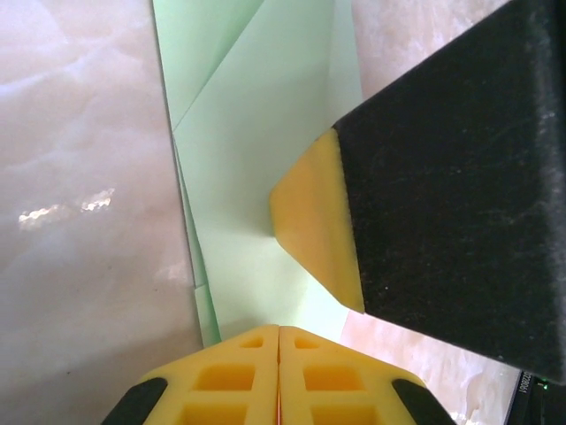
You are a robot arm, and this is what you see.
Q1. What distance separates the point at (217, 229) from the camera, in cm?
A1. 10 centimetres

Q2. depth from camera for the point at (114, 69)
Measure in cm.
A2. 8 centimetres

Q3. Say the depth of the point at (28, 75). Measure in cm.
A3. 7 centimetres

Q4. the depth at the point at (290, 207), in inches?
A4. 4 inches

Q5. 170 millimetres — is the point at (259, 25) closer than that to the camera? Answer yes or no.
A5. yes

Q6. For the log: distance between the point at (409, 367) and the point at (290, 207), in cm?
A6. 13 centimetres

